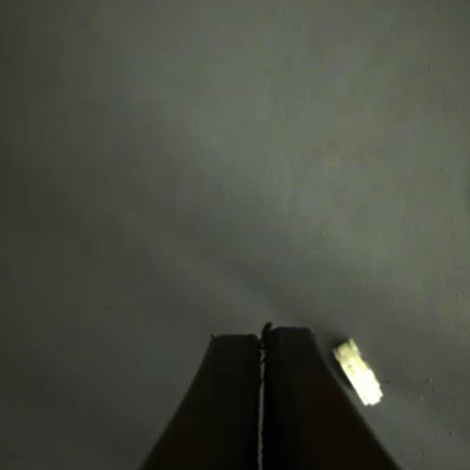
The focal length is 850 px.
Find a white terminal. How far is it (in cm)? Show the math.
Location: (356, 369)
Edges: (342, 345), (376, 401)
Size in pixels = sqrt((376 - 342)^2 + (401 - 345)^2) = 66 px
Real size: about 2.6 cm
Distance from the camera = focal length * real size / size in pixels = 850 * 2.6 / 66 = 33.5 cm
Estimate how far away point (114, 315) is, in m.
0.345
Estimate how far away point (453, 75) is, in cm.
33.4
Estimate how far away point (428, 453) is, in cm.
35.4
